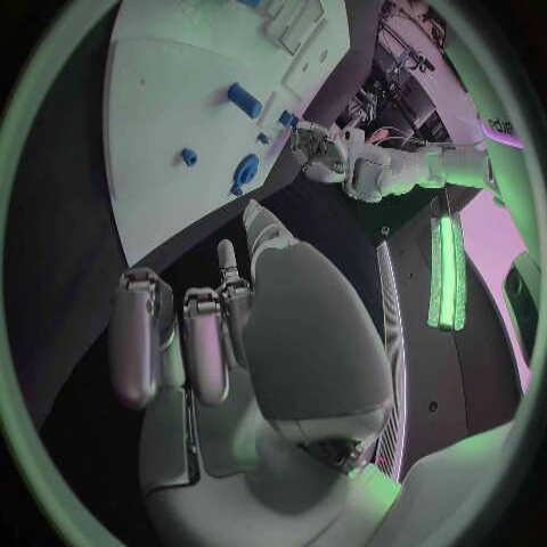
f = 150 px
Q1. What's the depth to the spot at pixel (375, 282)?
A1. 1.99 metres.

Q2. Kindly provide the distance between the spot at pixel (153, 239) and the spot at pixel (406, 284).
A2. 2.56 metres.

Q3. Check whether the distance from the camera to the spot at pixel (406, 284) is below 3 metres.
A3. Yes.

